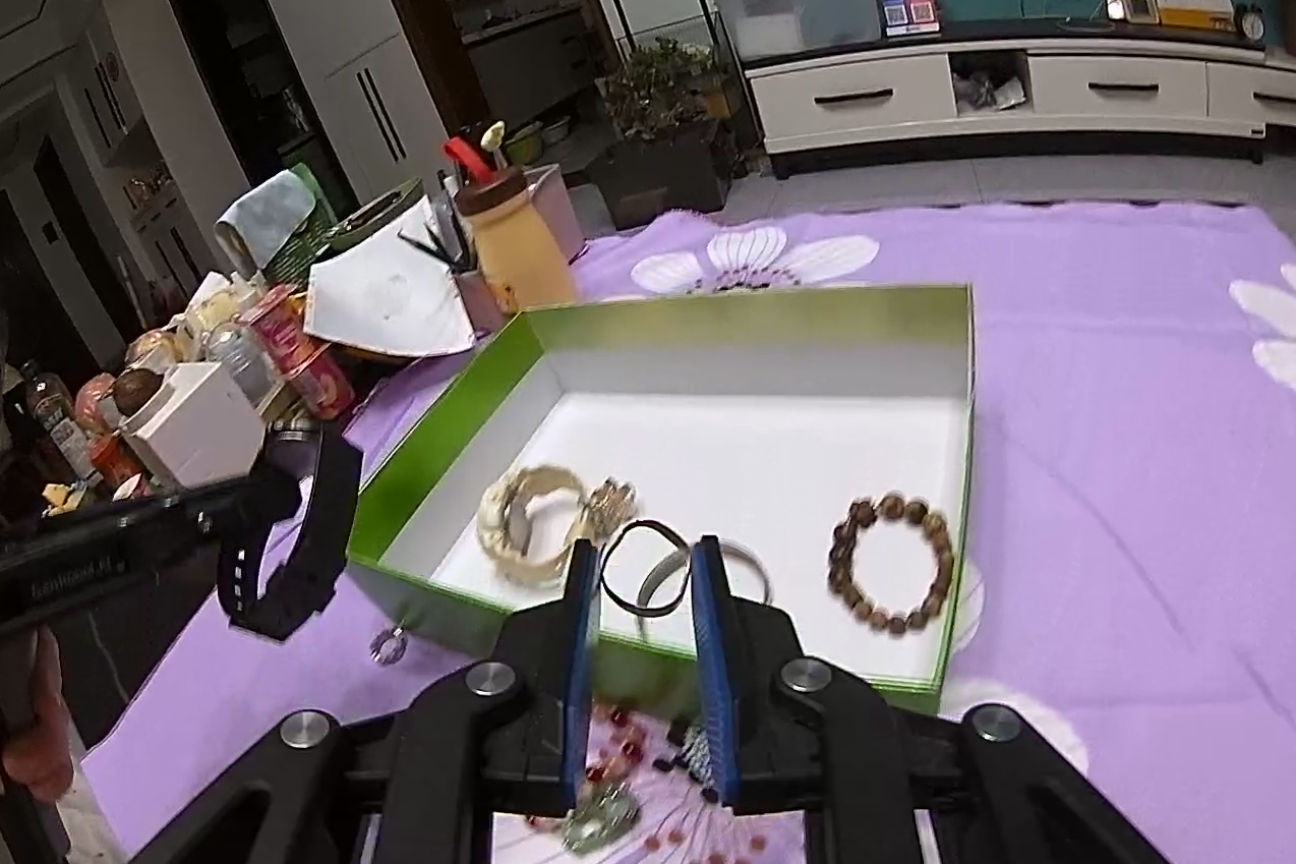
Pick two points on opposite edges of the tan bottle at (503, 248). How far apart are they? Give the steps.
Actual size ~ 6.3 cm
Edge pixels: (478, 258), (549, 231)
Apparent size = sqrt((549 - 478)**2 + (258 - 231)**2) = 76 px
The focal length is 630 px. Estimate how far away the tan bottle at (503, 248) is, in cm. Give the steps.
Depth = focal length * actual size / apparent size = 630 * 6.3 / 76 = 52.2 cm
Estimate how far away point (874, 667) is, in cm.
21.6
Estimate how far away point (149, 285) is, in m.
3.317
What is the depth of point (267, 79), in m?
3.212
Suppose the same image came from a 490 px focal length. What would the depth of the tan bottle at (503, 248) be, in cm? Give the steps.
Depth = focal length * actual size / apparent size = 490 * 6.3 / 76 = 40.6 cm
